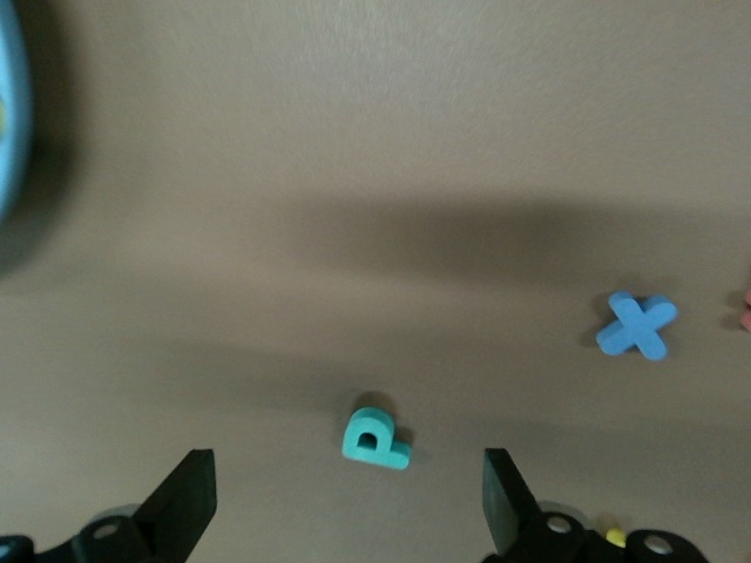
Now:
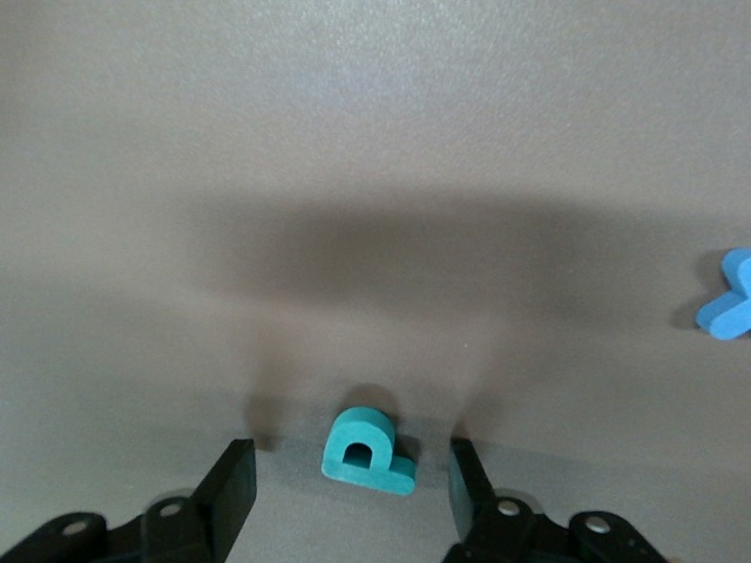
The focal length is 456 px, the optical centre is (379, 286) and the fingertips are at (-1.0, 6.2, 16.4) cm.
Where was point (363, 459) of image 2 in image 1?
[371, 444]
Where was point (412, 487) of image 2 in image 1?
[407, 463]
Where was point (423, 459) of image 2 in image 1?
[415, 443]
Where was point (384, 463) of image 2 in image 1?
[386, 447]
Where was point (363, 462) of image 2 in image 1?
[371, 446]
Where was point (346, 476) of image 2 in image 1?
[360, 456]
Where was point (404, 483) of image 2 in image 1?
[401, 460]
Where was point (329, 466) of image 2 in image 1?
[347, 449]
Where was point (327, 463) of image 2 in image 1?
[346, 448]
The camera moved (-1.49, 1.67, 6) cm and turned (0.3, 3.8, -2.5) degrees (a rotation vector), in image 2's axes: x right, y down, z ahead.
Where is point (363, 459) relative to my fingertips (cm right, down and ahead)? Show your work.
Same point in image 1: (371, 444)
Lens distortion: small
Corrected for the turn = (371, 444) rotated by (-0.3, -3.8, 2.5) degrees = (334, 446)
Shift in x = 334 - 363 = -29 px
Pixels from centre = 334 - 379 = -45 px
Depth = (focal length * move right - pixels from centre * move ahead) / shift = (456 * (-1.49) - (-45) * 6) / (-29) = (-679.44 - (-270)) / (-29) = -409.44 / (-29) = 14.1 cm
Right of the camera = (x - centre x) * depth / focal length = (363 - 379) * 14.1 / 456 = -0.5 cm
Down from the camera = (y - centre y) * depth / focal length = (459 - 286) * 14.1 / 456 = 5.3 cm
Offset = (right, down, depth) - fingertips = (-0.5, 5.3, 14.1) - (-1.0, 6.2, 16.4) = (0.5, -0.9, -2.3) cm
Would closing now pinch that exact spot? maybe
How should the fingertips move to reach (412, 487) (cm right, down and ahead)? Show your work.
Same point in image 1: (407, 463)
Lens distortion: small
Corrected for the turn = (407, 463) rotated by (-0.3, -3.8, 2.5) degrees = (369, 466)
Shift in x = 369 - 412 = -43 px
Pixels from centre = 369 - 379 = -10 px
Depth = (focal length * move right - pixels from centre * move ahead) / shift = (456 * (-1.49) - (-10) * 6) / (-43) = (-679.44 - (-60)) / (-43) = -619.44 / (-43) = 14.4 cm
Right of the camera = (x - centre x) * depth / focal length = (412 - 379) * 14.4 / 456 = 1.0 cm
Down from the camera = (y - centre y) * depth / focal length = (487 - 286) * 14.4 / 456 = 6.3 cm
Offset = (right, down, depth) - fingertips = (1.0, 6.3, 14.4) - (-1.0, 6.2, 16.4) = (2.0, 0.1, -2.0) cm
Would closing now pinch that exact spot? maybe
